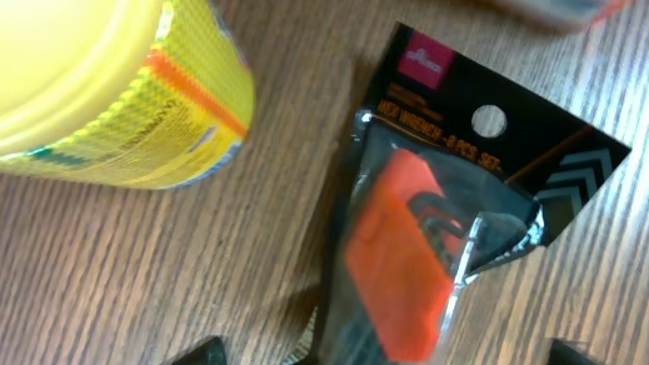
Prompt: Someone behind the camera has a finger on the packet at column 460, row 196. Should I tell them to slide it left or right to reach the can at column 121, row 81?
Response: Left

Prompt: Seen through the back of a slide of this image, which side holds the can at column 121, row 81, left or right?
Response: Right

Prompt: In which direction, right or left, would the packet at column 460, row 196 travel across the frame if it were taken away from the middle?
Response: Right

